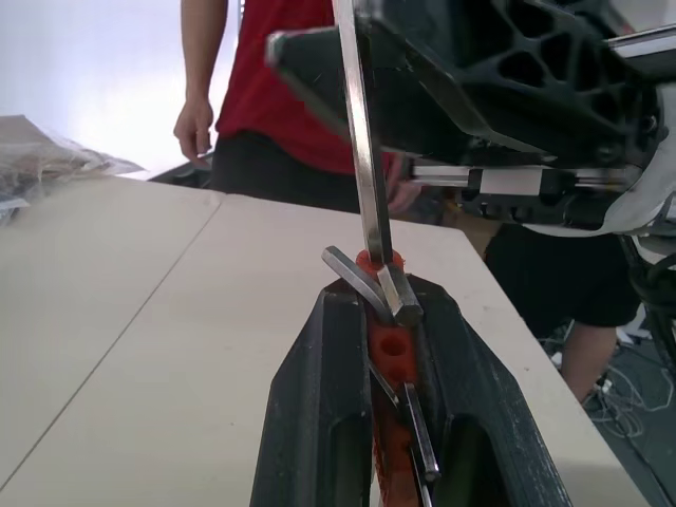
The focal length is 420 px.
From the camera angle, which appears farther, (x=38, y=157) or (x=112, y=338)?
(x=38, y=157)

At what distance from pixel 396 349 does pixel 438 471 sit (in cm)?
2.2

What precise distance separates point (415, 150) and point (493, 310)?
0.415 metres

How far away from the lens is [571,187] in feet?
0.345

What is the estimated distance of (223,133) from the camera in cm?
73.8

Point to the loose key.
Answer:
(359,157)

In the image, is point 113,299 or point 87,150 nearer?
point 113,299

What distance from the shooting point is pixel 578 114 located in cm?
8.3

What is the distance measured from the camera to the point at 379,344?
7.6cm

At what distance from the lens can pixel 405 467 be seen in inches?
2.64

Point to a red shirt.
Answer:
[277, 82]

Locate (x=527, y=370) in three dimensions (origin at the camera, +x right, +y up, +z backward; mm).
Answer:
(180, -109, -396)

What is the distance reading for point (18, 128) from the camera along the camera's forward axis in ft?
1.963

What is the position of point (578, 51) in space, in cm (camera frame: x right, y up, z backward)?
(4.9, 4.2, -8.5)

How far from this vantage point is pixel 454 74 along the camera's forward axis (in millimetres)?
68

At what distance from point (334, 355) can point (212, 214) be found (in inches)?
22.24

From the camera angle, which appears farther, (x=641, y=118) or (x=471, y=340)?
(x=641, y=118)

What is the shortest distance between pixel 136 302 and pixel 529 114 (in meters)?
0.377

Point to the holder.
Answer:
(389, 353)

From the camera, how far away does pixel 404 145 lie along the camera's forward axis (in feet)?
0.398
